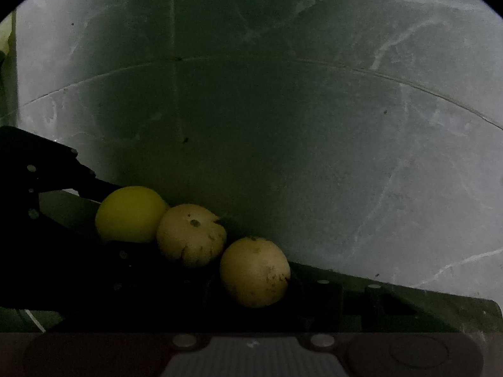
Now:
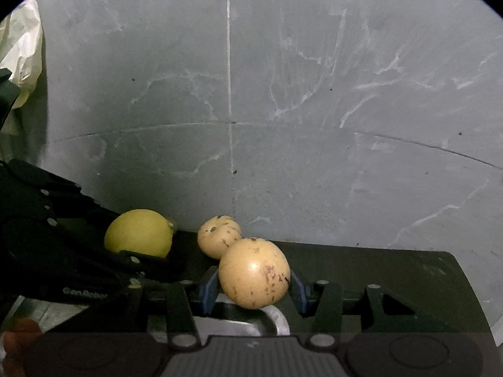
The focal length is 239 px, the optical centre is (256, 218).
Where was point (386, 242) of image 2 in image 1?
[419, 278]
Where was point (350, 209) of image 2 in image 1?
[374, 223]
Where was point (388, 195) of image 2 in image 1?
[441, 209]
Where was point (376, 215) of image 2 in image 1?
[414, 239]
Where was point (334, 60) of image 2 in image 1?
out of view
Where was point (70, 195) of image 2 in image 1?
moved
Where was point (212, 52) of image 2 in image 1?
out of view
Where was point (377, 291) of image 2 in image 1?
on the gripper
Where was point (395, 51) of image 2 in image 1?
out of view
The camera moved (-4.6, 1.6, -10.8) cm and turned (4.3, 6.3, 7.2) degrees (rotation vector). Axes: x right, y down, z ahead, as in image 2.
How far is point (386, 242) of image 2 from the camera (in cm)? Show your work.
In image 1: (419, 278)
Lens distortion: too large to triangulate
Estimated depth: about 28.9 cm
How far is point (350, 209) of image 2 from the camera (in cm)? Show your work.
In image 1: (374, 223)
Lens distortion: too large to triangulate
Estimated depth: about 26.5 cm
